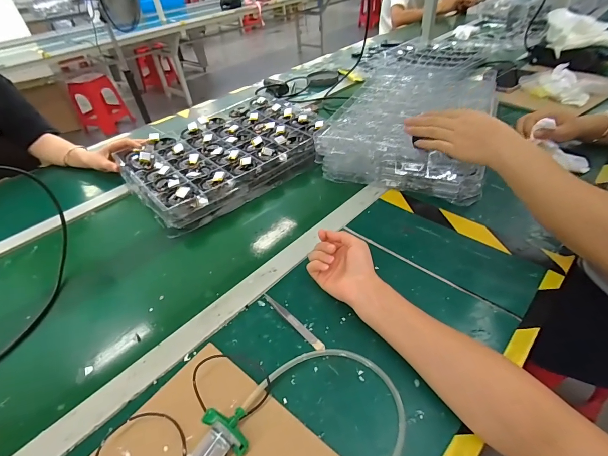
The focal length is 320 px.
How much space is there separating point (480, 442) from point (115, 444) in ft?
1.186

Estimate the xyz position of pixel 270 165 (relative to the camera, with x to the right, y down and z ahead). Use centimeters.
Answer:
(-7.2, -13.3, 67.6)

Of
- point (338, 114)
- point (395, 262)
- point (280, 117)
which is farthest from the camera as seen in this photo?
point (280, 117)

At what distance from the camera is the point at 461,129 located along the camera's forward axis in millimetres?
506

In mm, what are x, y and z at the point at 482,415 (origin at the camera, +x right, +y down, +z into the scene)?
(163, 171, 291)

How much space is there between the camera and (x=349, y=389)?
35.4 cm

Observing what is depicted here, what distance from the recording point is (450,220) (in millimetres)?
538

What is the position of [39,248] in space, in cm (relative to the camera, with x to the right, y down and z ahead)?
(-49.8, 3.8, 59.8)

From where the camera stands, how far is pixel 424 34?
1.339 m

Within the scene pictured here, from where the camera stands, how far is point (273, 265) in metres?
0.496

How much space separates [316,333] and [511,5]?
1906mm

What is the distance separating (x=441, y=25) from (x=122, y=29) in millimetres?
1963

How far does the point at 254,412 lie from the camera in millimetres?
339

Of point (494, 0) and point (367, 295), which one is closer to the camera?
point (367, 295)

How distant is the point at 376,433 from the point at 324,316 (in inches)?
5.71

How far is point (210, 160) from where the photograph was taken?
684 millimetres

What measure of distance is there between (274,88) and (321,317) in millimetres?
817

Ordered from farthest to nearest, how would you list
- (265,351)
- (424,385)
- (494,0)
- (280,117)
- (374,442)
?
(494,0) → (280,117) → (265,351) → (424,385) → (374,442)

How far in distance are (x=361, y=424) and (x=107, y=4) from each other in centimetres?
247.6

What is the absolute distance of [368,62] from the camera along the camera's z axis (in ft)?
3.740

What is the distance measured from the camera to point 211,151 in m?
0.716

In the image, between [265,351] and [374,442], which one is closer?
[374,442]
